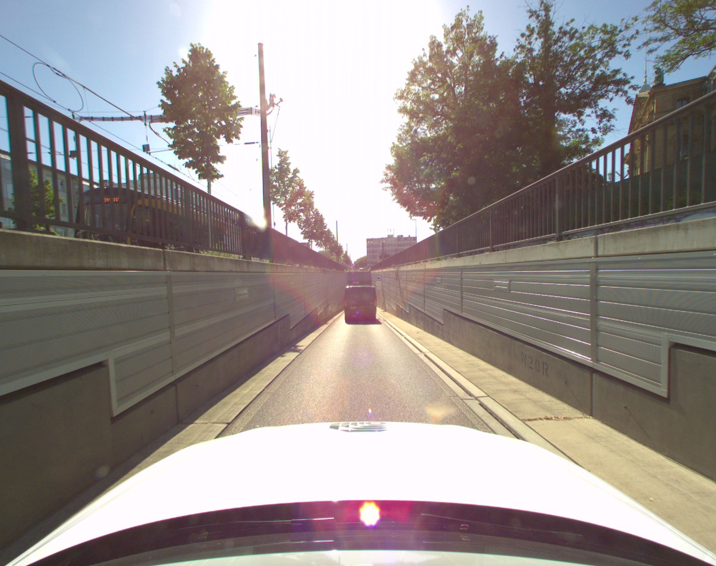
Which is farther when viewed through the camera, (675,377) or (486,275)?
(486,275)

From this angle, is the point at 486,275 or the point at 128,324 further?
the point at 486,275

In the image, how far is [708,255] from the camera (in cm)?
268

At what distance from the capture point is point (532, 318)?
5329 mm

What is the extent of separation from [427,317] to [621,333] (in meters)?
10.0

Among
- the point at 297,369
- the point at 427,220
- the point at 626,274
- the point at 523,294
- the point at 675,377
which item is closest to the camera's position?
the point at 675,377

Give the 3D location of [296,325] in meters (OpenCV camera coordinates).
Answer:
(-2.17, 1.48, 12.08)

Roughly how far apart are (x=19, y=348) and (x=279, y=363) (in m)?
5.65

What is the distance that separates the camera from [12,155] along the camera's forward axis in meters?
2.42

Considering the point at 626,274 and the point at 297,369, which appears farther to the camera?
the point at 297,369

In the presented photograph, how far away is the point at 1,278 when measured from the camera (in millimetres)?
2085

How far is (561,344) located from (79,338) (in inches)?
207

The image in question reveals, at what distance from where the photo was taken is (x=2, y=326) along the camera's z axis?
82.3 inches

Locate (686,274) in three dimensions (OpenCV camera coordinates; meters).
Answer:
(2.67, -0.06, 2.85)

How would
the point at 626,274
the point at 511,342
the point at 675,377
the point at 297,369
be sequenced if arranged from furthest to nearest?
1. the point at 297,369
2. the point at 511,342
3. the point at 626,274
4. the point at 675,377

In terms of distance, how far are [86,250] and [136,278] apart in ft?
2.04

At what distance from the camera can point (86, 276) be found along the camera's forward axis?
2727mm

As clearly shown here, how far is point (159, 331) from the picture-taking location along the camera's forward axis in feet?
12.2

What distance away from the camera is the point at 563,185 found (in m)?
4.92

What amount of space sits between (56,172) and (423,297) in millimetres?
12465

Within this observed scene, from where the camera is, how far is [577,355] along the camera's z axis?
426 centimetres

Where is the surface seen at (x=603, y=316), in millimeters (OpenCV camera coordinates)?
(2687, 369, 3821)

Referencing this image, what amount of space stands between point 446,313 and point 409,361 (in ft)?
9.97
